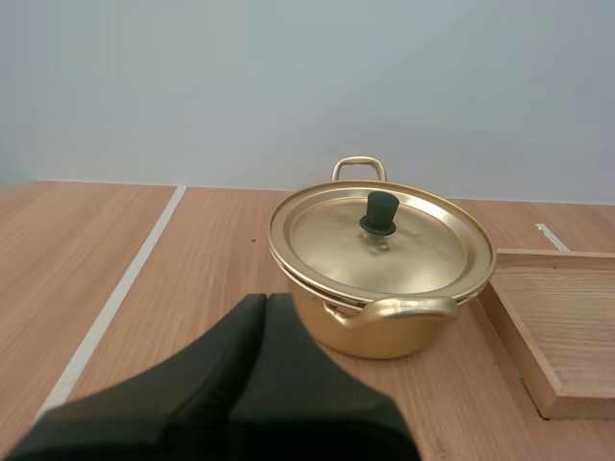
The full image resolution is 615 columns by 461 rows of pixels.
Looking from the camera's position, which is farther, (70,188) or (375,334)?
(70,188)

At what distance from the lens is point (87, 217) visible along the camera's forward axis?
0.42 metres

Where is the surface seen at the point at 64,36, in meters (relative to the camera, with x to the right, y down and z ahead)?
(-0.268, -0.208, 0.397)

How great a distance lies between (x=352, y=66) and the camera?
16.29 inches

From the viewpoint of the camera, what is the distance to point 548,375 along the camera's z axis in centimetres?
24.5

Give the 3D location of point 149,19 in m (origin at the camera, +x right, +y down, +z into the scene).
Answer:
(-0.173, -0.220, 0.387)

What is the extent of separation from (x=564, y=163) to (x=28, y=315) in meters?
0.60

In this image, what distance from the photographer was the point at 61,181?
49.4 centimetres

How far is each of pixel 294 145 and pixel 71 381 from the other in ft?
1.08

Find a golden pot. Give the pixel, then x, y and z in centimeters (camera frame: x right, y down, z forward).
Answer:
[381, 282], at (4.4, 3.5, 24.4)

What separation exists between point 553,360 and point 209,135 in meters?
0.42

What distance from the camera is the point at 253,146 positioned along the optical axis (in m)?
0.47

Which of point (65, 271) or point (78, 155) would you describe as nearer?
point (65, 271)

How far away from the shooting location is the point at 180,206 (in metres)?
0.46

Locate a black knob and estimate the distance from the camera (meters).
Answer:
[380,212], 0.273 meters

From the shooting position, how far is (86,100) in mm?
435

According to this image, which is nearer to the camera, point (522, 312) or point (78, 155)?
point (522, 312)

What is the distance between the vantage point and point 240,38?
0.40 meters

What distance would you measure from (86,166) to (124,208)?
9.9 cm
